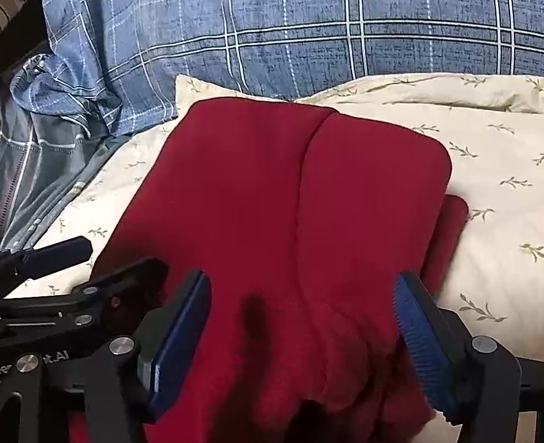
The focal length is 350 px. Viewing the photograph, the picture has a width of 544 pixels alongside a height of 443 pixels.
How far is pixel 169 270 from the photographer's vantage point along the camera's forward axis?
0.174 metres

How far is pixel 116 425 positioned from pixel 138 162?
36.6 centimetres

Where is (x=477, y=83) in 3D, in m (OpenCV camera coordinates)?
(0.196, -0.128, 0.273)

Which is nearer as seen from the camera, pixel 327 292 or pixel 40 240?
pixel 327 292

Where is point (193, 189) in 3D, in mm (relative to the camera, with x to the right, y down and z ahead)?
(-46, -18, 198)

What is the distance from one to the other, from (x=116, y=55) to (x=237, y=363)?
0.501 m

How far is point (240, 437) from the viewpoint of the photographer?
10.0 cm

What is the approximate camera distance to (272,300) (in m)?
0.140

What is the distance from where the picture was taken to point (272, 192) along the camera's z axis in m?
0.179

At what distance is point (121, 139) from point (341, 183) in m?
0.432

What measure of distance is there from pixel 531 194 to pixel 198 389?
22.6cm

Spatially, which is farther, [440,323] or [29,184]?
[29,184]

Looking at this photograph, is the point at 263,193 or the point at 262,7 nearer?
the point at 263,193

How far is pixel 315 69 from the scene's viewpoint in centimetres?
34.6

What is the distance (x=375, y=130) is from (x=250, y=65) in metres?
0.242

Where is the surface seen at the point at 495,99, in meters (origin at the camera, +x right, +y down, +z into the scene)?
(0.210, -0.111, 0.266)

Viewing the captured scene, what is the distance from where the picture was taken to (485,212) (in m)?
0.193

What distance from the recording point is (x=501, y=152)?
228 mm

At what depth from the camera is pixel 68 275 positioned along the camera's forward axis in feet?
0.837

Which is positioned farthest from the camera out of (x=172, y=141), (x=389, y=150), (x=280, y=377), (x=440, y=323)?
(x=172, y=141)

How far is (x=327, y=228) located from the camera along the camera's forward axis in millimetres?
155

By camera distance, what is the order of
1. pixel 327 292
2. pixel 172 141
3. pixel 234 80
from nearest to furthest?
pixel 327 292 → pixel 172 141 → pixel 234 80

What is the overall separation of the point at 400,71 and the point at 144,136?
0.320 m
